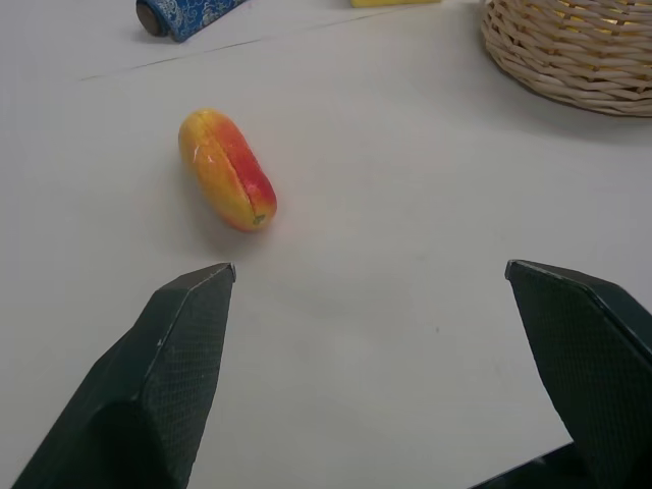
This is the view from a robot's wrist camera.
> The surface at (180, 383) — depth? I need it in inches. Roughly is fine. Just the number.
3
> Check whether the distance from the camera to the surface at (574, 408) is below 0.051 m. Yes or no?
No.
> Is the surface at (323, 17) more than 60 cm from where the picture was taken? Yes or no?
No.
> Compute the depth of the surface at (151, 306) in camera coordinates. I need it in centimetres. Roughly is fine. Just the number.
7
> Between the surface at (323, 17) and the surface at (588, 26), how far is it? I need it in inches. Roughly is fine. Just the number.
10
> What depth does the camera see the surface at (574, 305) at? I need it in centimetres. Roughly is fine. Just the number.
7
